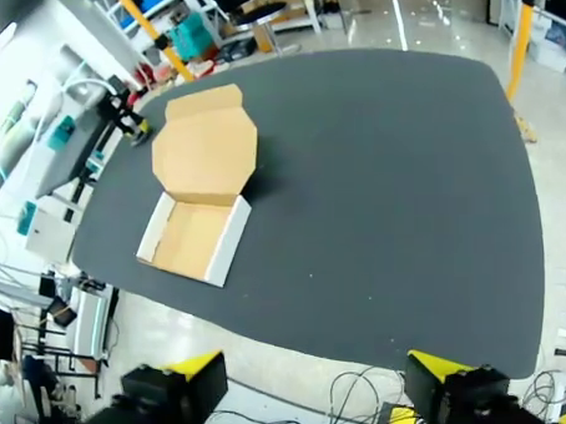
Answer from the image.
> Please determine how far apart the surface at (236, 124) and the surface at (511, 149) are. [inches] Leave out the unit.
18.7
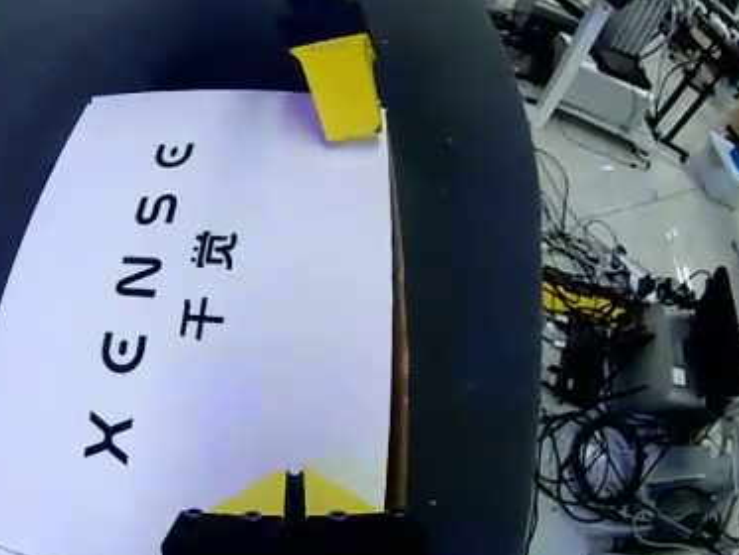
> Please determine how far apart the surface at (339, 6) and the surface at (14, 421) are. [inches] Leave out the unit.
6.6
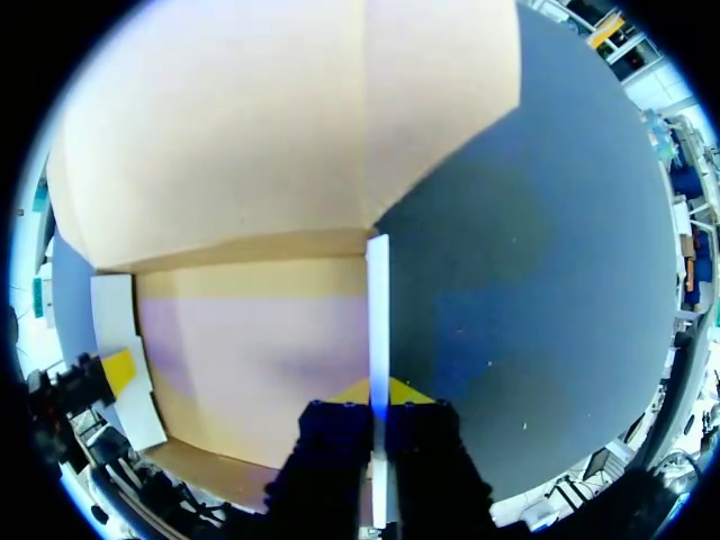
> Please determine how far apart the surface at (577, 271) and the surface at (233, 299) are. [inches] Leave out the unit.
8.2
